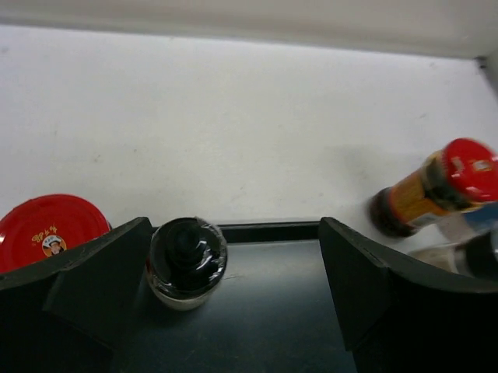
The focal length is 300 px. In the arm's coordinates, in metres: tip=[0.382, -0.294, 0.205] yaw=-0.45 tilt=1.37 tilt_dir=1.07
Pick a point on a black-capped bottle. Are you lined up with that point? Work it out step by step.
Black-capped bottle: pixel (185, 266)
Going straight down, the gripper lands at: (212, 261)
Error right in the picture ≈ -0.018 m
Error up in the picture ≈ -0.004 m
Picture right, in the arm's axes = (cos(yaw), sin(yaw)) = (cos(-0.45), sin(-0.45)) = (0.900, -0.435)
Picture up, in the arm's axes = (-sin(yaw), cos(yaw)) = (0.435, 0.900)
Move = error right * picture right + error up * picture up = -0.018 * (0.900, -0.435) + (-0.004) * (0.435, 0.900) = (-0.018, 0.004) m
New position = tip + move = (0.382, -0.294) + (-0.018, 0.004) = (0.364, -0.290) m
Length of the move = sqrt((-0.018)^2 + 0.004^2) = 0.018 m
Lined up (within 0.02 m)? 0.018 < 0.02, so yes
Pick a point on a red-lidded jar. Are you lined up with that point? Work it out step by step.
Red-lidded jar: pixel (47, 225)
Going straight down, the gripper lands at: (212, 261)
Error right in the picture ≈ -0.101 m
Error up in the picture ≈ 0.010 m
Picture right, in the arm's axes = (cos(yaw), sin(yaw)) = (cos(-0.45), sin(-0.45)) = (0.900, -0.435)
Picture up, in the arm's axes = (-sin(yaw), cos(yaw)) = (0.435, 0.900)
Move = error right * picture right + error up * picture up = -0.101 * (0.900, -0.435) + 0.010 * (0.435, 0.900) = (-0.087, 0.053) m
New position = tip + move = (0.382, -0.294) + (-0.087, 0.053) = (0.295, -0.241) m
Length of the move = sqrt((-0.087)^2 + 0.053^2) = 0.102 m
Lined up (within 0.02 m)? 0.102 >= 0.02, so no
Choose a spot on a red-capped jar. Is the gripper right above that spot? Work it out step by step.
Red-capped jar: pixel (457, 179)
Going straight down, the gripper lands at: (212, 261)
Error right in the picture ≈ 0.210 m
Error up in the picture ≈ 0.078 m
Picture right, in the arm's axes = (cos(yaw), sin(yaw)) = (cos(-0.45), sin(-0.45)) = (0.900, -0.435)
Picture up, in the arm's axes = (-sin(yaw), cos(yaw)) = (0.435, 0.900)
Move = error right * picture right + error up * picture up = 0.210 * (0.900, -0.435) + 0.078 * (0.435, 0.900) = (0.223, -0.021) m
New position = tip + move = (0.382, -0.294) + (0.223, -0.021) = (0.605, -0.315) m
Length of the move = sqrt(0.223^2 + (-0.021)^2) = 0.224 m
Lined up (within 0.02 m)? 0.224 >= 0.02, so no
